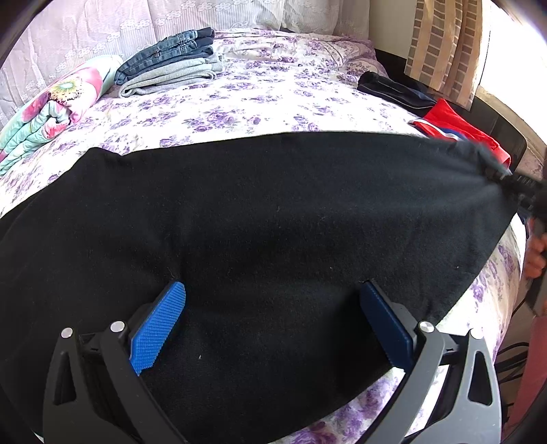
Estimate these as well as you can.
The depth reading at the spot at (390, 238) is 13 centimetres.
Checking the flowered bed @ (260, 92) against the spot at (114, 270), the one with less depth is the spot at (114, 270).
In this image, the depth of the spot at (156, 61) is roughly 31 centimetres.
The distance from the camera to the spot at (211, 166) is 16 centimetres.
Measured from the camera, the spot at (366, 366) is 8 centimetres away.
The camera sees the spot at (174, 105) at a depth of 27 centimetres.
